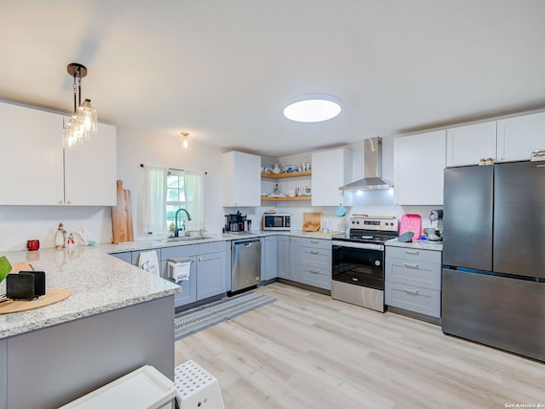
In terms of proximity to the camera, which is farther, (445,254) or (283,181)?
(283,181)

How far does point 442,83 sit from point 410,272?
6.58 ft

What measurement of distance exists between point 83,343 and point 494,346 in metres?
3.23

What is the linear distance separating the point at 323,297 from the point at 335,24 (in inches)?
131

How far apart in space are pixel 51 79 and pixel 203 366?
267 centimetres

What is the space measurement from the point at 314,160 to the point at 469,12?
2990 mm

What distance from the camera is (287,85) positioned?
2.16 m

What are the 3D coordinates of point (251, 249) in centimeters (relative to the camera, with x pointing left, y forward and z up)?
(32, 395, -70)

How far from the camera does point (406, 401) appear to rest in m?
1.71

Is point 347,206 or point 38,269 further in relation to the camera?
point 347,206

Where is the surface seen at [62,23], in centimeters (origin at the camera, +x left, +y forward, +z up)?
(119, 147, 103)

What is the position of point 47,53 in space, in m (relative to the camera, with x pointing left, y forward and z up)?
(1.51, 1.75, 1.02)

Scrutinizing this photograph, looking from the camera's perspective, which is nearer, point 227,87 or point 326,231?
point 227,87

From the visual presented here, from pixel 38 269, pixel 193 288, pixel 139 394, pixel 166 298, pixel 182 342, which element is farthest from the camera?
pixel 193 288

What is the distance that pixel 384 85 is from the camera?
2.12 meters

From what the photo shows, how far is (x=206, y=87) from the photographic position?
87.4 inches

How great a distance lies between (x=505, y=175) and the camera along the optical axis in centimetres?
226

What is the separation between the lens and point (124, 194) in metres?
3.26

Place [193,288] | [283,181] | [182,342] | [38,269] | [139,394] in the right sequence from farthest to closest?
[283,181]
[193,288]
[182,342]
[38,269]
[139,394]

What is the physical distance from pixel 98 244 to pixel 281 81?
2.78 meters

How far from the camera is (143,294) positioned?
1248mm

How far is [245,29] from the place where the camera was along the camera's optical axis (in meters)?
1.49

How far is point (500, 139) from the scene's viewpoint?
2.57 meters
